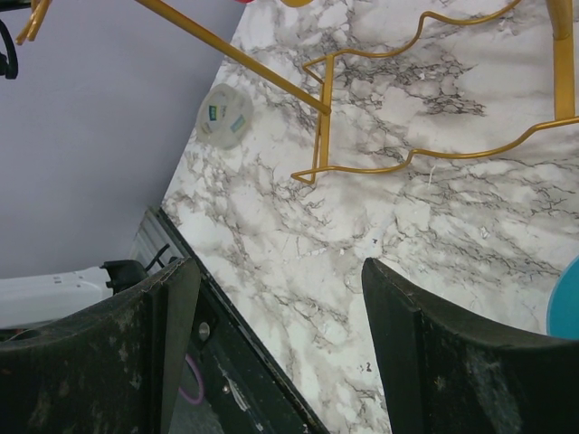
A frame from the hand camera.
Estimate the real-world distance between the surface at (118, 196) and the surface at (301, 40).
Options: 24.5 centimetres | 51.4 centimetres
51.4 centimetres
Estimate the real-world distance between the surface at (4, 180) and the surface at (137, 69).
Options: 106.7 centimetres | 32.0 centimetres | 194.9 centimetres | 58.4 centimetres
32.0 centimetres
Estimate the real-world distance between the surface at (266, 17) and the surface at (425, 105).
Options: 17.0 centimetres | 26.0 centimetres | 61.2 centimetres | 39.9 centimetres
39.9 centimetres
